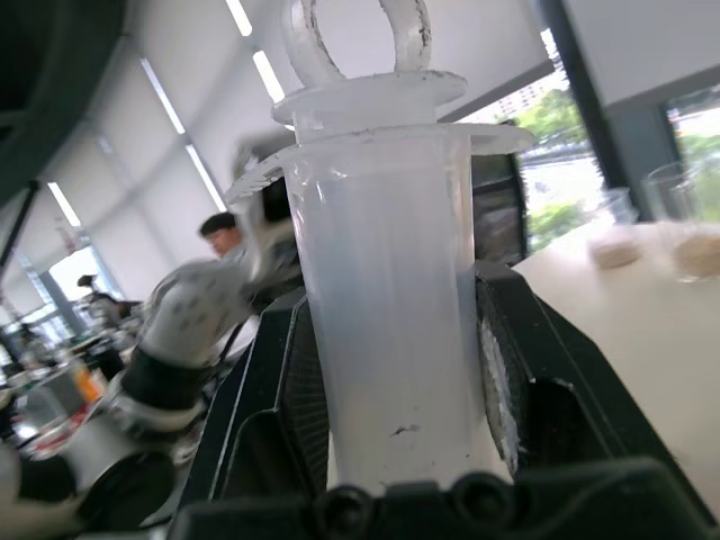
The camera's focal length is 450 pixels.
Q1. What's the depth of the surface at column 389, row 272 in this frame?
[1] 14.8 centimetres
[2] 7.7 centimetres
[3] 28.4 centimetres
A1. [2]

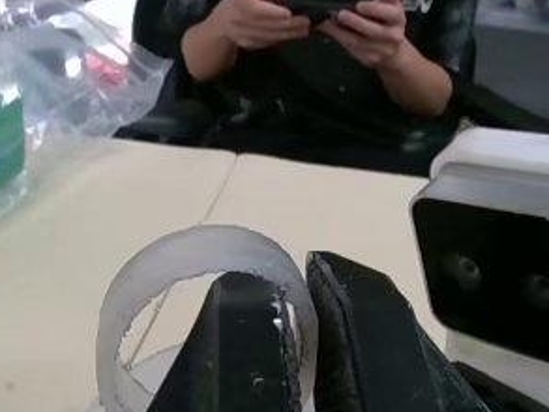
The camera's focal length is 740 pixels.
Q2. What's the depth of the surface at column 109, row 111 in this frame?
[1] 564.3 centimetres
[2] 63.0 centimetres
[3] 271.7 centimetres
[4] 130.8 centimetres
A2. [2]

